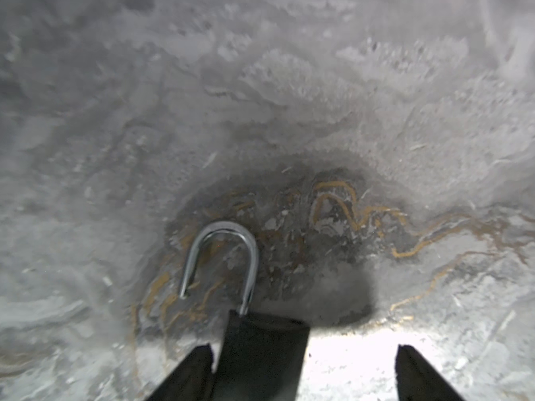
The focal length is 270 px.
Q1. Forward distance along the tool axis, fingertips to the black padlock at pixel 262,353?
A1. About 0.7 centimetres along the axis.

Q2. How deep is the silver shackle at pixel 223,226 relative to the fingertips, in the gripper's pointing direction?
A2. About 2.9 centimetres.

Q3. Calculate the tool-frame translation, excluding approach, that aligns the gripper with the silver shackle at pixel 223,226.
A3. Slide 3.1 centimetres to the left and 3.7 centimetres up.

Q4. I need to line up with the black padlock at pixel 262,353. How far sideways?
A4. 1.5 centimetres to the left, approximately.

